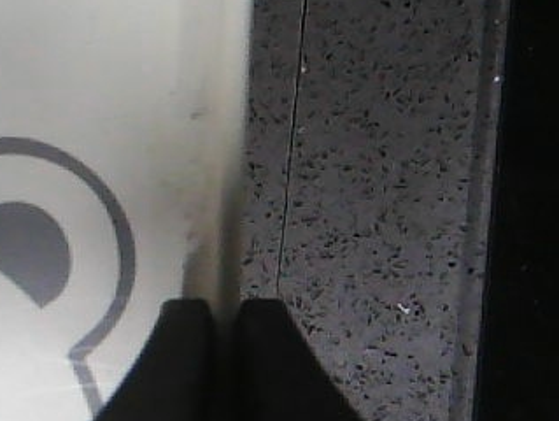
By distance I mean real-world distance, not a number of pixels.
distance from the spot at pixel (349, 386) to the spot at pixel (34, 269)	6 inches
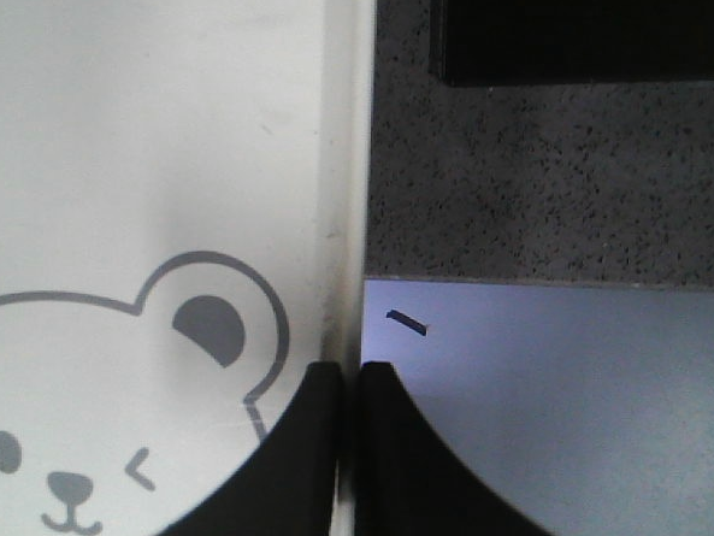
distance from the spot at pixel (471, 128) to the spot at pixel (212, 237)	7 inches
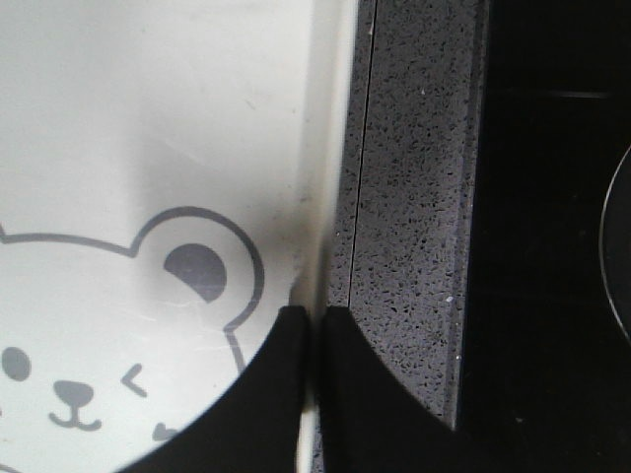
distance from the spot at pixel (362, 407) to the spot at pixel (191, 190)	3 inches
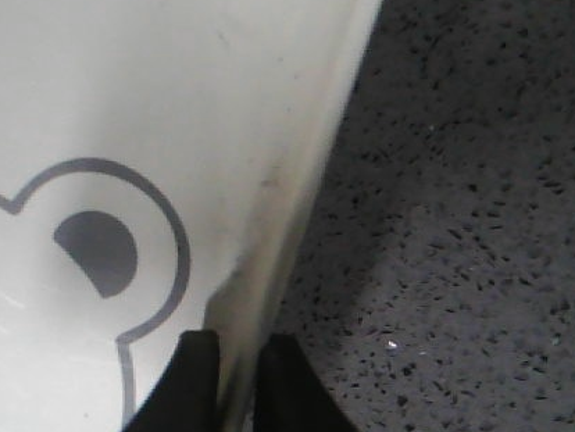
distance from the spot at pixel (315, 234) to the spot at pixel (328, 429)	4 inches
